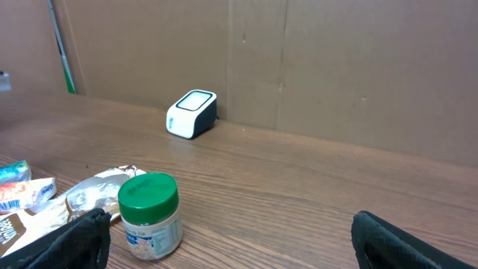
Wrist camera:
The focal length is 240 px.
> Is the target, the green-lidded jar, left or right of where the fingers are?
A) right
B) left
B) left
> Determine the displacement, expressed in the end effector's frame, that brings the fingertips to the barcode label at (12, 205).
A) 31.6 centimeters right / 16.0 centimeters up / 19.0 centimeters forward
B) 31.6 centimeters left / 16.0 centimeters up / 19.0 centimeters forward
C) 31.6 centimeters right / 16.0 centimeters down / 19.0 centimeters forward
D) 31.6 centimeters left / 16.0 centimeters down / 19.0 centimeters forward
D) 31.6 centimeters left / 16.0 centimeters down / 19.0 centimeters forward
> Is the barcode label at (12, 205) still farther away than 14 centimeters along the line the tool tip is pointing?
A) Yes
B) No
A) Yes
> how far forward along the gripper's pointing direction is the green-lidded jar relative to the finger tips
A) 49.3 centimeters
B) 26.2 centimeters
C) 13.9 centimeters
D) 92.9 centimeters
C) 13.9 centimeters
